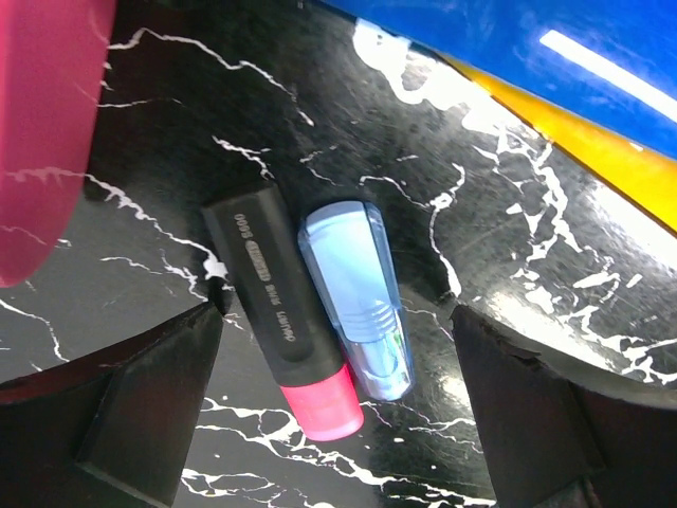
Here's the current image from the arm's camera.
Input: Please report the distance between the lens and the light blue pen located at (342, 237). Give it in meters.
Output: Estimated at 0.125 m.
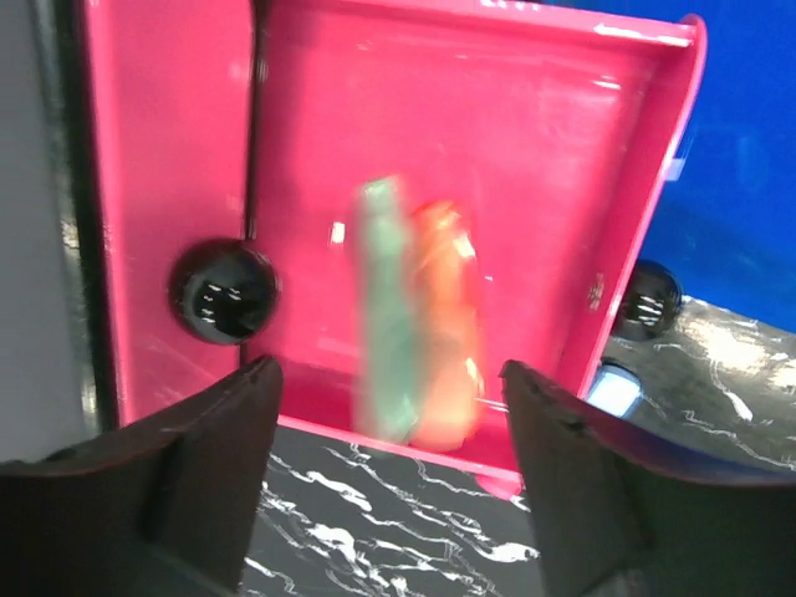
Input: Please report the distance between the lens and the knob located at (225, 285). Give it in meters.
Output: Estimated at 0.128 m.
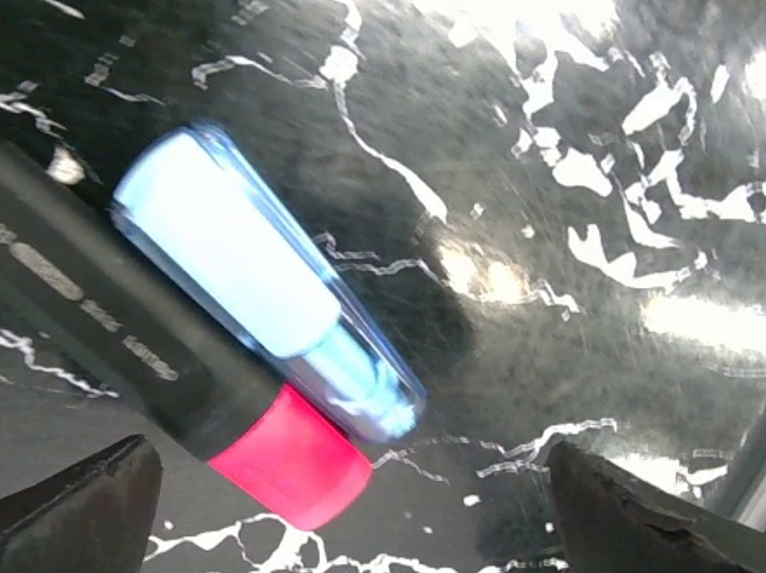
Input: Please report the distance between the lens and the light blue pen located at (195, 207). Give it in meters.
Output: Estimated at 0.126 m.
